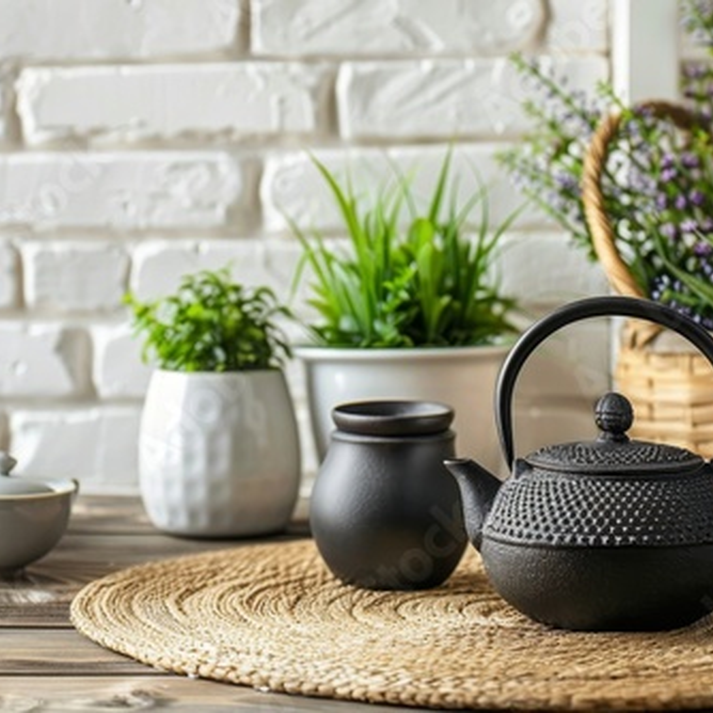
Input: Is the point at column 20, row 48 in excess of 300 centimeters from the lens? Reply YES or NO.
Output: NO
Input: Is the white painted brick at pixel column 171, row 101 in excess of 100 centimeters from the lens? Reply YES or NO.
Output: YES
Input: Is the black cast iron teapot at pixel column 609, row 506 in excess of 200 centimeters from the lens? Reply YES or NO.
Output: NO
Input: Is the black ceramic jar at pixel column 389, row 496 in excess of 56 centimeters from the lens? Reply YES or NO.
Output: YES
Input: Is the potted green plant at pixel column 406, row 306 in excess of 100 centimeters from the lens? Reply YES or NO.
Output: YES
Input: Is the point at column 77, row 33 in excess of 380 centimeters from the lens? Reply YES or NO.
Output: NO
